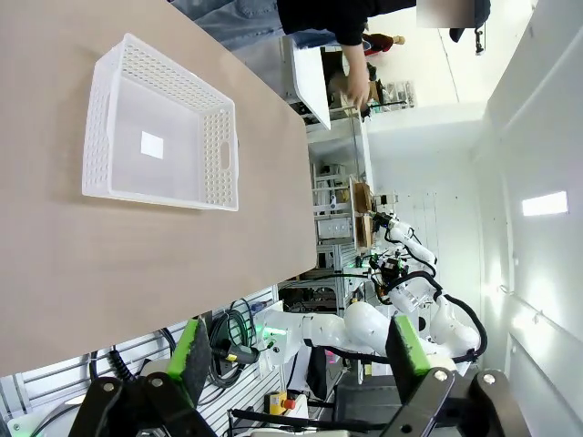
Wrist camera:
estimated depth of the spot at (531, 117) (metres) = 2.130
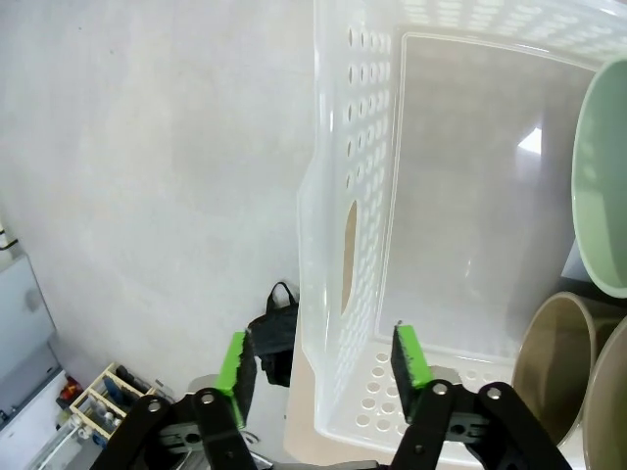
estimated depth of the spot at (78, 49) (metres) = 1.238
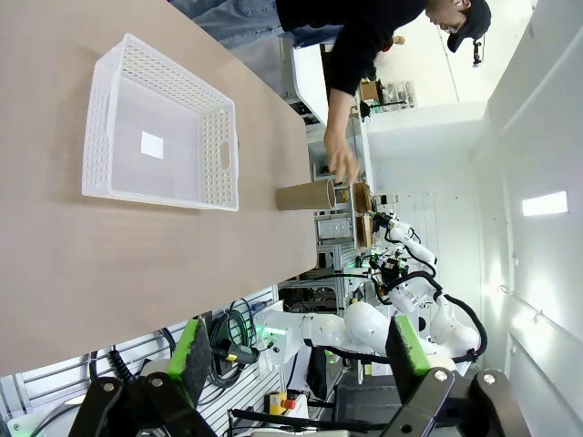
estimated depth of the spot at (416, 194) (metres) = 4.216
